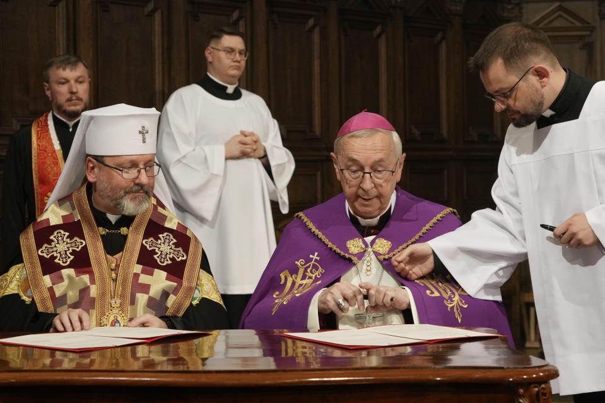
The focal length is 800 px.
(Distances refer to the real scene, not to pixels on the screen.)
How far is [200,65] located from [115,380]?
17.7ft

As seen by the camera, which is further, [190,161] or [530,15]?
[530,15]

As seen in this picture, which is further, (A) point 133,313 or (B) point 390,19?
(B) point 390,19

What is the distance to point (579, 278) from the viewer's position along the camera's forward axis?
131 inches

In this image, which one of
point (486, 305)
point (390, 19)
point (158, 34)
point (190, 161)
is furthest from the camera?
point (390, 19)

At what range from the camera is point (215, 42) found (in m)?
6.05

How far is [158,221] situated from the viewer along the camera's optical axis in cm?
364

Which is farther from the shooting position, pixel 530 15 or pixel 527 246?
pixel 530 15

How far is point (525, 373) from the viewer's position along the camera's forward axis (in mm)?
2039

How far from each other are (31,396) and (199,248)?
158 centimetres

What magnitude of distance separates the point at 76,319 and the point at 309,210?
1389mm

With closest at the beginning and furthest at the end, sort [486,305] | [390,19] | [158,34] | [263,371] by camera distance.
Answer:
[263,371] → [486,305] → [158,34] → [390,19]

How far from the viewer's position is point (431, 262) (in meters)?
3.43

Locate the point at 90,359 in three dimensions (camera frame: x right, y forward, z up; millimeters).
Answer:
(-591, 2221, -443)

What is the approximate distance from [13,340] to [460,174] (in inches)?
282

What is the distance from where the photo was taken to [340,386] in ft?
6.81

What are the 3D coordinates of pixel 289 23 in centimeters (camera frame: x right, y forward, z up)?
(-13, 778, 174)

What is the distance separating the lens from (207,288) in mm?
3537

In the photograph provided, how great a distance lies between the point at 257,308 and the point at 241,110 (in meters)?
2.91

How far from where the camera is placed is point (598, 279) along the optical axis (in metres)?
3.26

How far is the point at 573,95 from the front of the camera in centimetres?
334

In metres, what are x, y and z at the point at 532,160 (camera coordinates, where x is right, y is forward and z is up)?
(1.01, 3.50, 0.18)

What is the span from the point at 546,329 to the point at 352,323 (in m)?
0.84
